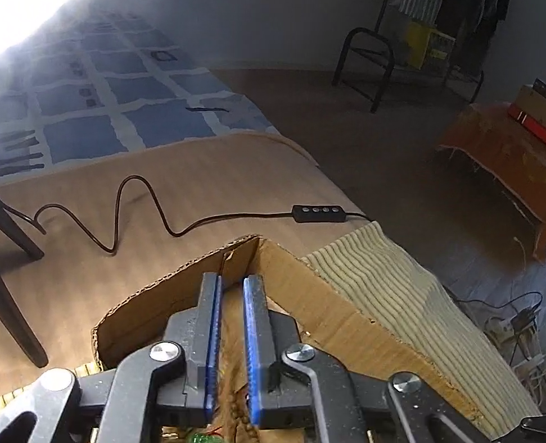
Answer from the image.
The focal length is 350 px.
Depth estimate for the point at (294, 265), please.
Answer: 28.5 cm
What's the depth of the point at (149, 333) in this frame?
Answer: 24.9 cm
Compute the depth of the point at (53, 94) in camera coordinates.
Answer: 52.5 cm
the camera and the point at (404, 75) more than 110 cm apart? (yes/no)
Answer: Yes
